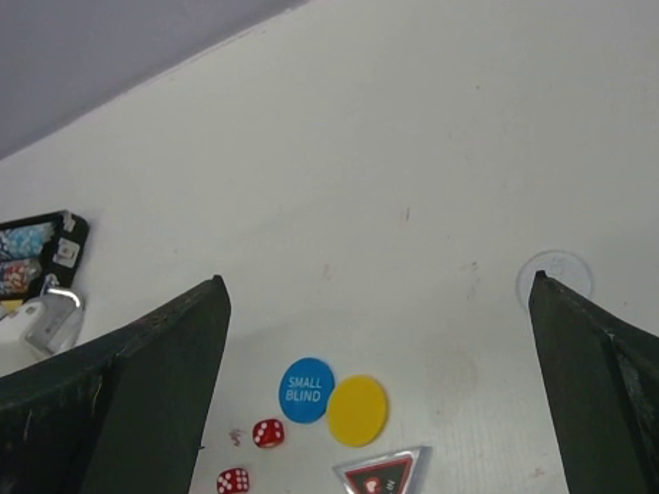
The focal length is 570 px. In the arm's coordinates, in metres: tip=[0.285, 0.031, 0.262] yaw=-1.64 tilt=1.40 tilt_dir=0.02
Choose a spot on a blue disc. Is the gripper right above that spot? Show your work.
Blue disc: at (306, 385)
Spot straight below the gripper: (580, 422)
Error right in the image ≈ -0.203 m
Error up in the image ≈ 0.043 m
Image right, in the arm's axes = (cos(yaw), sin(yaw)) = (cos(-1.64), sin(-1.64)) = (-0.069, -0.998)
Image up, in the arm's axes = (-sin(yaw), cos(yaw)) = (0.998, -0.069)
Move = error right * image right + error up * image up = -0.203 * (-0.069, -0.998) + 0.043 * (0.998, -0.069) = (0.057, 0.200) m
Goal = tip + move = (0.285, 0.031) + (0.057, 0.200) = (0.342, 0.231) m
Length of the move = sqrt(0.057^2 + 0.200^2) = 0.208 m
Lined up (within 0.02 m)? 0.208 >= 0.02, so no
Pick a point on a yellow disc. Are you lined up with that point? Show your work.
Yellow disc: at (358, 407)
Spot straight below the gripper: (580, 422)
Error right in the image ≈ -0.157 m
Error up in the image ≈ 0.023 m
Image right, in the arm's axes = (cos(yaw), sin(yaw)) = (cos(-1.64), sin(-1.64)) = (-0.069, -0.998)
Image up, in the arm's axes = (-sin(yaw), cos(yaw)) = (0.998, -0.069)
Move = error right * image right + error up * image up = -0.157 * (-0.069, -0.998) + 0.023 * (0.998, -0.069) = (0.034, 0.155) m
Goal = tip + move = (0.285, 0.031) + (0.034, 0.155) = (0.319, 0.186) m
Length of the move = sqrt(0.034^2 + 0.155^2) = 0.159 m
Lined up (within 0.02 m)? 0.159 >= 0.02, so no
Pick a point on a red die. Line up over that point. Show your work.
Red die: at (269, 435)
Spot straight below the gripper: (580, 422)
Error right in the image ≈ -0.235 m
Error up in the image ≈ 0.008 m (measured parallel to the ground, though from here the point appears below the landing spot)
Image right, in the arm's axes = (cos(yaw), sin(yaw)) = (cos(-1.64), sin(-1.64)) = (-0.069, -0.998)
Image up, in the arm's axes = (-sin(yaw), cos(yaw)) = (0.998, -0.069)
Move = error right * image right + error up * image up = -0.235 * (-0.069, -0.998) + 0.008 * (0.998, -0.069) = (0.024, 0.234) m
Goal = tip + move = (0.285, 0.031) + (0.024, 0.234) = (0.309, 0.265) m
Length of the move = sqrt(0.024^2 + 0.234^2) = 0.235 m
Lined up before moving (within 0.02 m)? 0.235 >= 0.02, so no
